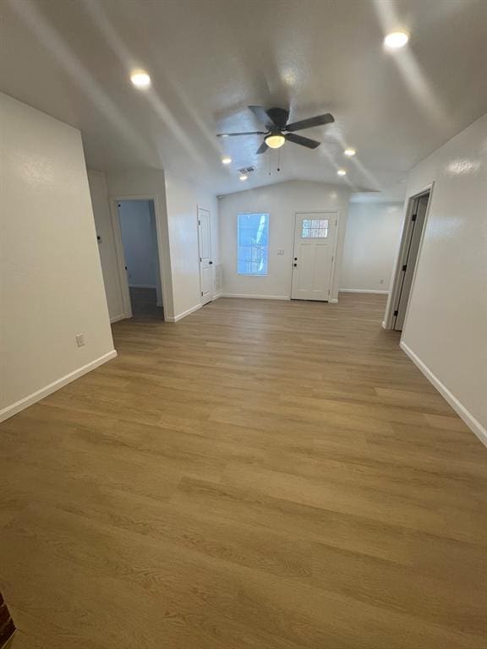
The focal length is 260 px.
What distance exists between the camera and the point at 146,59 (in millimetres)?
1756

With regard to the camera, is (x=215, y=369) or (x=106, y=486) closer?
(x=106, y=486)

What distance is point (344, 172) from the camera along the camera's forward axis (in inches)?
188

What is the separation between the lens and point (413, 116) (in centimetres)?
242

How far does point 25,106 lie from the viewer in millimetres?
2145

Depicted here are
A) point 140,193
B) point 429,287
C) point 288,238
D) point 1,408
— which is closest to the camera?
point 1,408

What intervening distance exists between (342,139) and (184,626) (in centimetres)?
428

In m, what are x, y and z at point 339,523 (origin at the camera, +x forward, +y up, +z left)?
(1.40, -1.06, -0.51)

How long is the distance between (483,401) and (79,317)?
12.5 ft

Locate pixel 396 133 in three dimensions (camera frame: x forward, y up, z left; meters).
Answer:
(2.83, 2.06, -1.66)

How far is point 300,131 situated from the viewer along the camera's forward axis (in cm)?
310

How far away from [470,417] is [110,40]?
3.69 meters

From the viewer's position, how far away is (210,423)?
215 centimetres

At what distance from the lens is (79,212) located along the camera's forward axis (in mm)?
2709

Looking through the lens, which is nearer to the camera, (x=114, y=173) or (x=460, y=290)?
(x=460, y=290)

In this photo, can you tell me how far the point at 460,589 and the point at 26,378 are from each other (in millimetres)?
3197

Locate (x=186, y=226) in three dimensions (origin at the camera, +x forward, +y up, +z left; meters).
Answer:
(4.99, 1.88, 1.09)

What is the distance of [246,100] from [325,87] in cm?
69

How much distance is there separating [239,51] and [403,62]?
110 cm

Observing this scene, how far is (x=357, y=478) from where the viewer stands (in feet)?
5.45

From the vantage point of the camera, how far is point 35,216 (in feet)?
7.54

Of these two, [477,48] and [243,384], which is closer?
[477,48]

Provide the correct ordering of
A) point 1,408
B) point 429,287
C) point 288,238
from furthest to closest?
point 288,238 → point 429,287 → point 1,408
